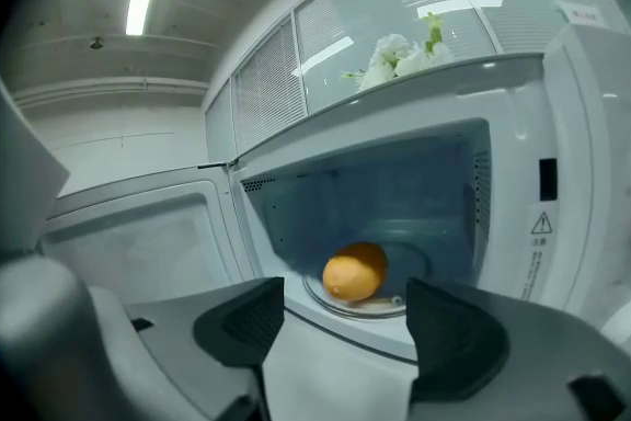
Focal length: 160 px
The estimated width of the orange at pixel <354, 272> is 0.072 meters.
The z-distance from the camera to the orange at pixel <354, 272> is 0.165 meters.
